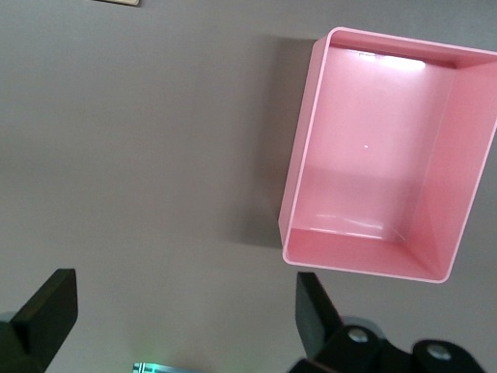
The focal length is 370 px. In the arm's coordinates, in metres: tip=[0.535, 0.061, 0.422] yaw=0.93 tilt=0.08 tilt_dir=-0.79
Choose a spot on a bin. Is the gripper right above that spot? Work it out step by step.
Bin: at (301, 151)
Going straight down, the gripper lands at: (208, 128)
Offset right in the image ≈ 0.127 m
Offset up in the image ≈ -0.019 m
Image right, in the arm's axes = (cos(yaw), sin(yaw)) = (cos(0.93), sin(0.93)) = (0.598, 0.802)
Image up, in the arm's axes = (-sin(yaw), cos(yaw)) = (-0.802, 0.598)
Move = offset right × image right + offset up × image up = 0.127 × (0.598, 0.802) + (-0.019) × (-0.802, 0.598) = (0.091, 0.090) m
New position = tip + move = (0.535, 0.061) + (0.091, 0.090) = (0.626, 0.151) m
Length of the move = √(0.091² + 0.090²) = 0.128 m
Lined up (within 0.02 m)? 0.128 ≥ 0.02, so no
